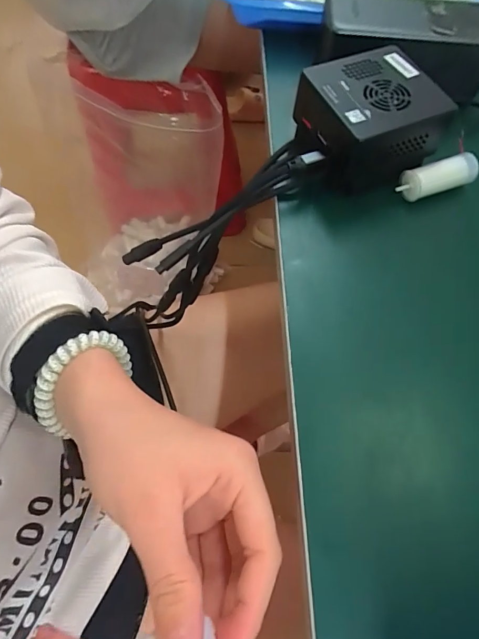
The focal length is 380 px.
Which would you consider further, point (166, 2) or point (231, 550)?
point (166, 2)

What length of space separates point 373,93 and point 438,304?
5.92 inches

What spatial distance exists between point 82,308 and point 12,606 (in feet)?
0.73

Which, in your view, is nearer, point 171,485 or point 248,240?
point 171,485

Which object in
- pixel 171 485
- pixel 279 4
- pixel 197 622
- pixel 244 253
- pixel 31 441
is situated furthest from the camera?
pixel 244 253

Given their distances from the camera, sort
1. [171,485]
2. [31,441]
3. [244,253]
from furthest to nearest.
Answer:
[244,253] > [31,441] > [171,485]

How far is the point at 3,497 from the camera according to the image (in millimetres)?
267

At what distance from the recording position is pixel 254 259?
42.52 inches

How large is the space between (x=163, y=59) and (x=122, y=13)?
10.2 cm

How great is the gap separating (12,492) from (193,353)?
0.19 m

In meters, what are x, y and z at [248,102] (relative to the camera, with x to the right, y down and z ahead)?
(0.035, -0.765, 1.331)

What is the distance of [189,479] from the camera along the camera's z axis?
6.79 inches

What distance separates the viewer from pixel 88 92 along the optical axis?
0.56 m

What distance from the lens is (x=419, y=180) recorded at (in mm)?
251

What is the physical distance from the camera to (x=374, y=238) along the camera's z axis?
10.81 inches

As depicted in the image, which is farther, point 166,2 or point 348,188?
point 166,2

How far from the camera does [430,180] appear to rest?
0.828 ft

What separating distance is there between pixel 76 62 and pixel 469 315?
0.80m

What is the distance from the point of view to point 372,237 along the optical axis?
0.901ft

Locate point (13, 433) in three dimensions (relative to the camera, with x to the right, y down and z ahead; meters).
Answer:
(-0.156, 0.079, 0.276)

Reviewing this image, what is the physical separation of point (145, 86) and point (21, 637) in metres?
0.79

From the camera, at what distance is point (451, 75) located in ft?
0.93

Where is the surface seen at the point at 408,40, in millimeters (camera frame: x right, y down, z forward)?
(124, -204, 269)
